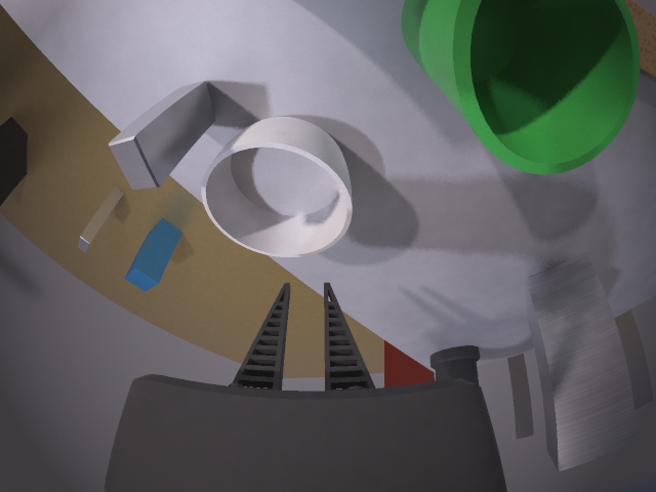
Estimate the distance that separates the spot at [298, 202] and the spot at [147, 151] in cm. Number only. 9.3
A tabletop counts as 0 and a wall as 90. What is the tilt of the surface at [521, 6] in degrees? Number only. 87
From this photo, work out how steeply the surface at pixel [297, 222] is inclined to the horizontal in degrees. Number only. 81
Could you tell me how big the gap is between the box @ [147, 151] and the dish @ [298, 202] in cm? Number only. 1.1
